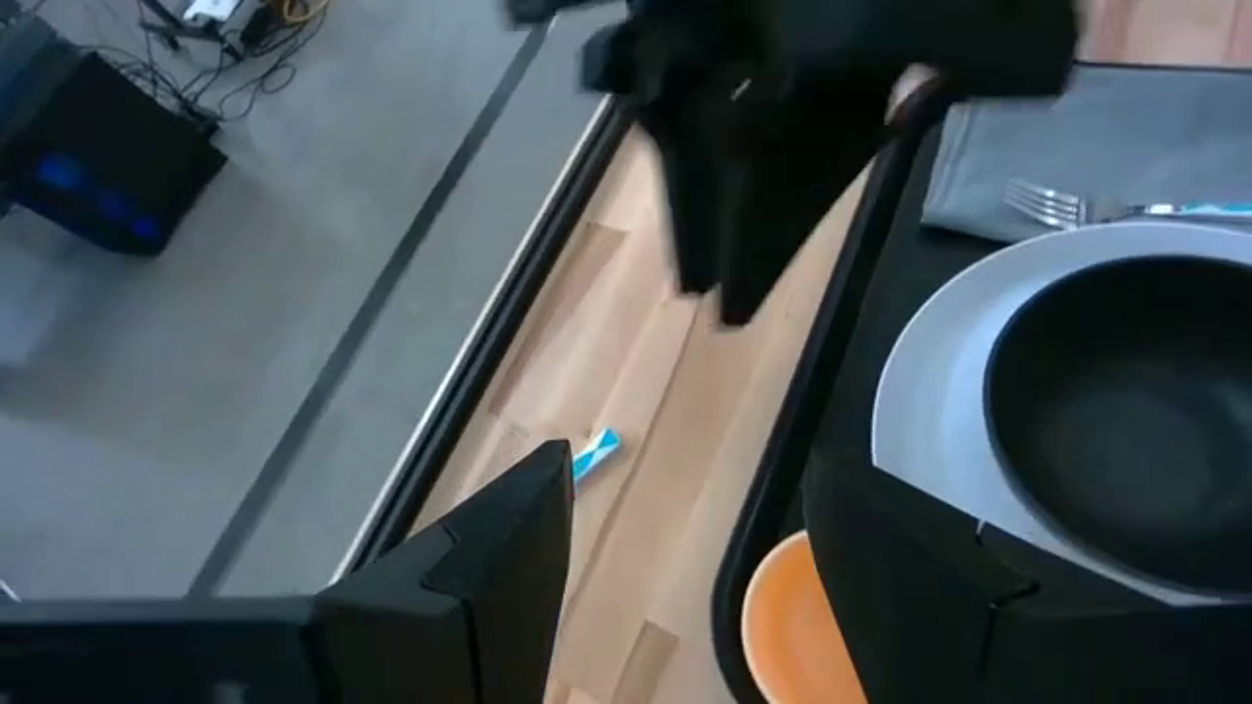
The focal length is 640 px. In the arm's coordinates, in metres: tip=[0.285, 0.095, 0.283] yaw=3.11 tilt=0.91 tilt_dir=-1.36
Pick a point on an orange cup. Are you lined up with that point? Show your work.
Orange cup: at (793, 638)
Going straight down, the gripper lands at: (793, 622)
Gap right in the picture ≈ -0.002 m
Gap up in the picture ≈ -0.006 m
Picture right, in the arm's axes = (cos(yaw), sin(yaw)) = (cos(3.11), sin(3.11)) = (-1.000, 0.032)
Picture up, in the arm's axes = (-sin(yaw), cos(yaw)) = (-0.032, -1.000)
Move = gap right · picture right + gap up · picture up = -0.002 · (-1.000, 0.032) + (-0.006) · (-0.032, -1.000) = (0.002, 0.006) m
Goal = tip + move = (0.285, 0.095) + (0.002, 0.006) = (0.287, 0.101) m
Distance to move = √(0.002² + 0.006²) = 0.006 m
Lined up (within 0.02 m)? 0.006 < 0.02, so yes
